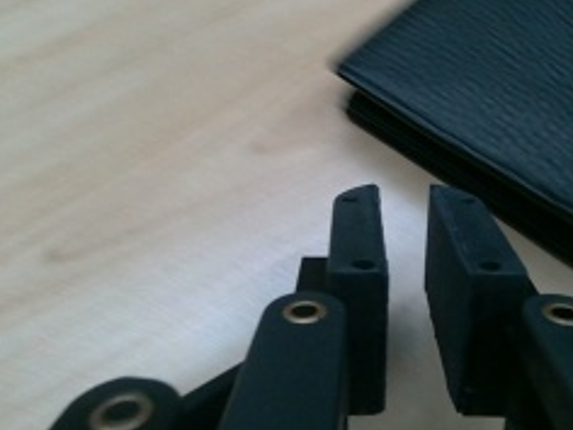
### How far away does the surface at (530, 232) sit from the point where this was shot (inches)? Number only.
4.7

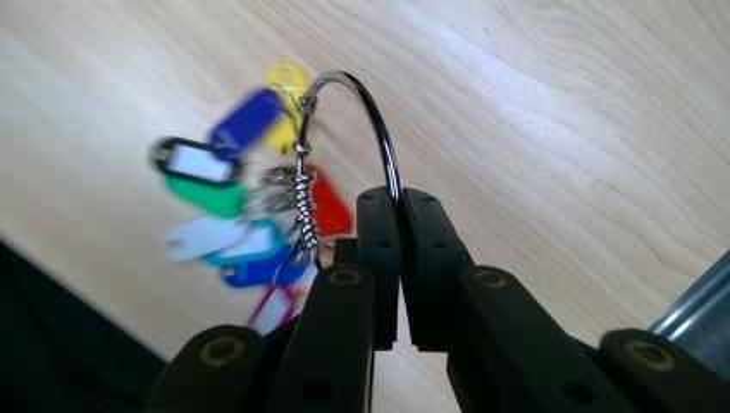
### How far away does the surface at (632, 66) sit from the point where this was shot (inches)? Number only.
7.9

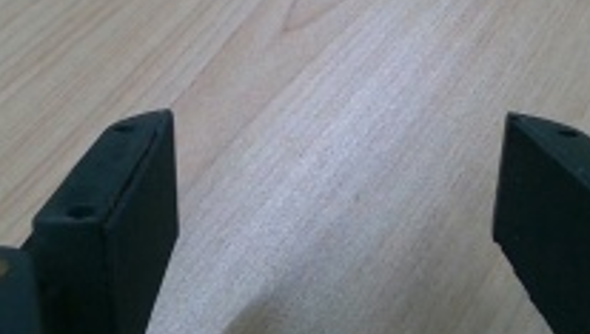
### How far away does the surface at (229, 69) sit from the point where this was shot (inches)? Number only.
6.1

